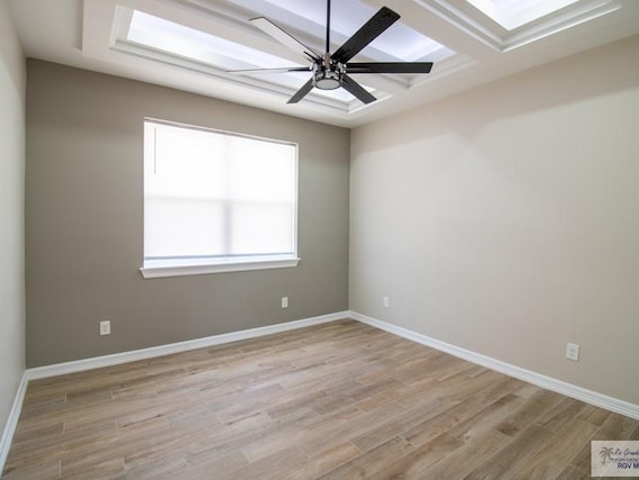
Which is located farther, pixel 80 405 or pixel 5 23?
pixel 80 405

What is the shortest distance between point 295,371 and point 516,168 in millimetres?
2627

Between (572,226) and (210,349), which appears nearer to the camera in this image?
(572,226)

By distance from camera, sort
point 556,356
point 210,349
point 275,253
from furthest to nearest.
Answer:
point 275,253
point 210,349
point 556,356

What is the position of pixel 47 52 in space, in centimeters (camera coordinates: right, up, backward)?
(-208, 144, -258)

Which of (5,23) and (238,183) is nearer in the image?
(5,23)

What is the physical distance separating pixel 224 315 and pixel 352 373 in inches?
60.7

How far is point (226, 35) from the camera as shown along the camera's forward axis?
7.72 ft

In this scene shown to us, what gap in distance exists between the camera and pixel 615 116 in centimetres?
244

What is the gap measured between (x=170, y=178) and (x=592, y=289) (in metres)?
3.75

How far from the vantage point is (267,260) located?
3997 mm

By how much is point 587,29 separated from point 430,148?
1.57 meters

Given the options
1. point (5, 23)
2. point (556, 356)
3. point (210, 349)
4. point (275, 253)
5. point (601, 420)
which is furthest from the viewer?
point (275, 253)

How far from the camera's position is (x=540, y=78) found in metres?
2.80

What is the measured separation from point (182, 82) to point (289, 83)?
1012 mm

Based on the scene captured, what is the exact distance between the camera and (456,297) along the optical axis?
3472 mm

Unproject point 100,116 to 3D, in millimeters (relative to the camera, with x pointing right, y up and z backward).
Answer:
(-1924, 1085, -2963)

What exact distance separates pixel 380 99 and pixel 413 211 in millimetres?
1274

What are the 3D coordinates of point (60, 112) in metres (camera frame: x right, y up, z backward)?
(-2.15, 1.05, -2.79)

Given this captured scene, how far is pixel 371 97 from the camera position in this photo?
8.15 ft

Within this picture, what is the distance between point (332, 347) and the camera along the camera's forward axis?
3604 millimetres

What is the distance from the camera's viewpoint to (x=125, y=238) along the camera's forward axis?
3.11 m

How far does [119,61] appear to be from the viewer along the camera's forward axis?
2.69 metres
